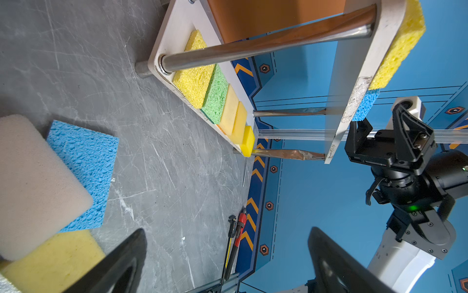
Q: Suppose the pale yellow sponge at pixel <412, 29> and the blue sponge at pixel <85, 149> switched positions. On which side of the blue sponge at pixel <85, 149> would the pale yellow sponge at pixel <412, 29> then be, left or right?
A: Left
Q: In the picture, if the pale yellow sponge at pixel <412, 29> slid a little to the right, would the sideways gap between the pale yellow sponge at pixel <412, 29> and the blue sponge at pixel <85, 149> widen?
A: Yes
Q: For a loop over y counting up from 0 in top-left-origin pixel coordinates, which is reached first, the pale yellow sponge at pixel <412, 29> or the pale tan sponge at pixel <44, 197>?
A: The pale yellow sponge
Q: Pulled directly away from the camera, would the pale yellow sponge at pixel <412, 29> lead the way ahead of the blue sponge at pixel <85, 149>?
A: No
